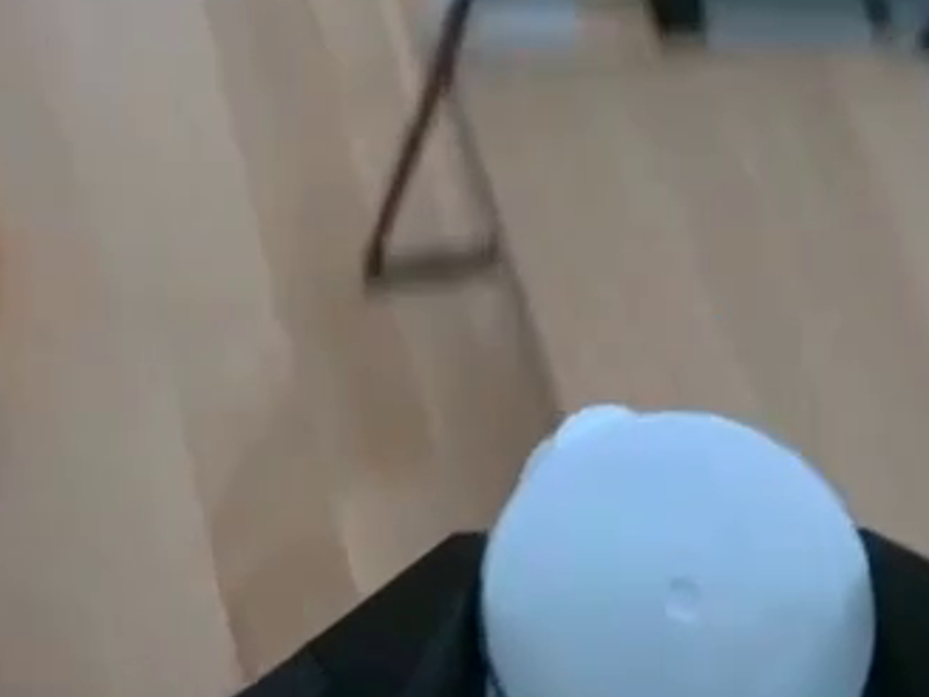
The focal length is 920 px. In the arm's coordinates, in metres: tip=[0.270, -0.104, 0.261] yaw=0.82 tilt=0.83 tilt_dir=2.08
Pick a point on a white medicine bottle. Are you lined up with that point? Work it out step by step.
White medicine bottle: at (675, 616)
Where the gripper would land, going straight down: (660, 570)
Gap right in the picture ≈ -0.007 m
Gap up in the picture ≈ -0.010 m
Picture right, in the arm's axes = (cos(yaw), sin(yaw)) = (cos(0.82), sin(0.82)) = (0.682, 0.731)
Picture up, in the arm's axes = (-sin(yaw), cos(yaw)) = (-0.731, 0.682)
Move = gap right × picture right + gap up × picture up = -0.007 × (0.682, 0.731) + (-0.010) × (-0.731, 0.682) = (0.003, -0.012) m
Goal = tip + move = (0.270, -0.104) + (0.003, -0.012) = (0.273, -0.116) m
Length of the move = √(0.003² + (-0.012)²) = 0.012 m
Lined up (within 0.02 m)? 0.012 < 0.02, so yes
